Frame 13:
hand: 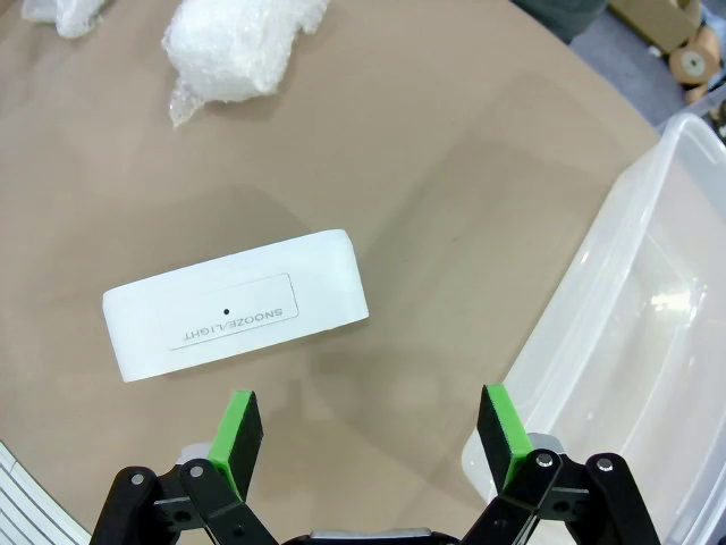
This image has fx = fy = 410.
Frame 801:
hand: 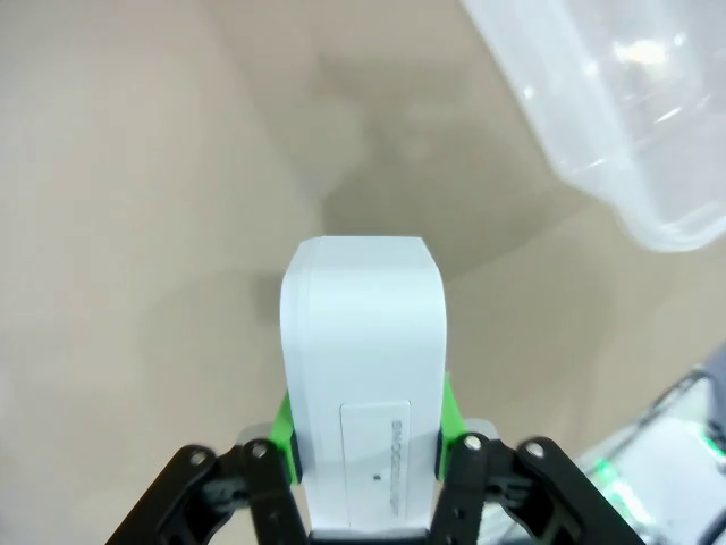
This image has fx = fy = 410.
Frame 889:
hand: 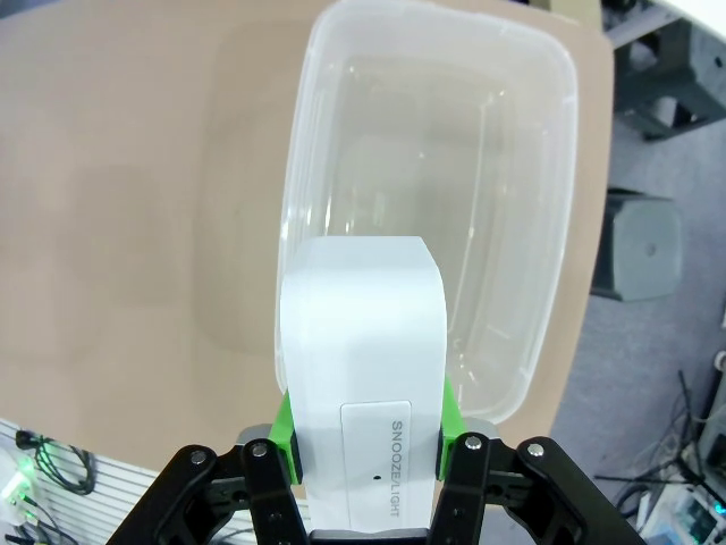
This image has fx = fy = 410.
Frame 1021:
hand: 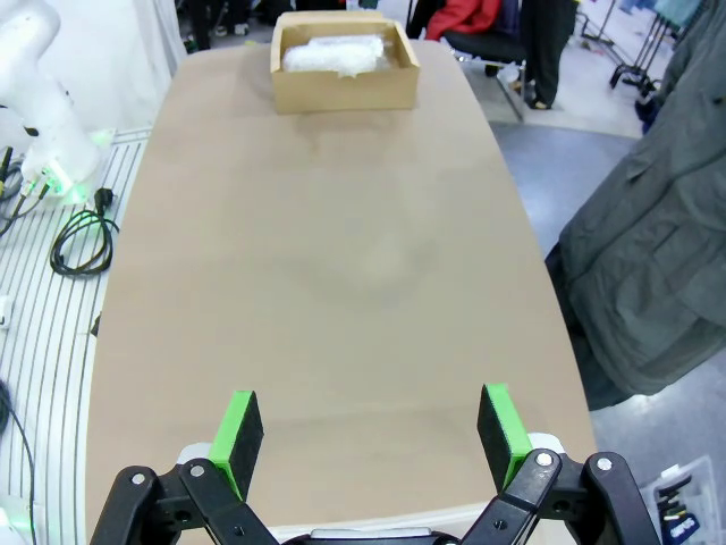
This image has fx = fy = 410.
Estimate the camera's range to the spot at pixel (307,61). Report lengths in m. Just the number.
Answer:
0.616
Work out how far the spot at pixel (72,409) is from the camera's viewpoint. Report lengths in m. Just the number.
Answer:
0.517
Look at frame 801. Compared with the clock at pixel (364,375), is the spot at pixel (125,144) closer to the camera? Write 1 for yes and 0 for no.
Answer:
0
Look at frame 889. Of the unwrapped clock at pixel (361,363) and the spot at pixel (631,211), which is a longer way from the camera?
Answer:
spot at pixel (631,211)
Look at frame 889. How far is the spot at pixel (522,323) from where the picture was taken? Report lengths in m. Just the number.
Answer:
0.336
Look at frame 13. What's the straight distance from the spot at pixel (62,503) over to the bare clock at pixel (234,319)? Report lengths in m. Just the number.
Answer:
0.217
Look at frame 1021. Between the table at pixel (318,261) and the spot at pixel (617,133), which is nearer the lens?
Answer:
table at pixel (318,261)
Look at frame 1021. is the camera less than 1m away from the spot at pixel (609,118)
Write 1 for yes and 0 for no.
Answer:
0
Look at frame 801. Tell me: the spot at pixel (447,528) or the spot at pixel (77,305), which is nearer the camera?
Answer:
spot at pixel (447,528)
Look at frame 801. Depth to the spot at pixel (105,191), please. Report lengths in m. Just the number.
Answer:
0.209
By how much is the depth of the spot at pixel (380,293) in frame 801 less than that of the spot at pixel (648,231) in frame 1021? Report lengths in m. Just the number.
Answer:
0.359
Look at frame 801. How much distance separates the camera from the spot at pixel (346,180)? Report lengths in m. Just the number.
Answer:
0.219
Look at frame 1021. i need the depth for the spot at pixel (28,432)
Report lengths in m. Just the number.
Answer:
0.484
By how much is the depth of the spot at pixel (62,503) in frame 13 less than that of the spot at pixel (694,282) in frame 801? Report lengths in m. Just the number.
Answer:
0.040
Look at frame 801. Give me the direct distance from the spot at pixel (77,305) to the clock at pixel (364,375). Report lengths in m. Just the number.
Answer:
0.225
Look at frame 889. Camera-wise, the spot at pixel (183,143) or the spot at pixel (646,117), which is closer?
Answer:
spot at pixel (183,143)
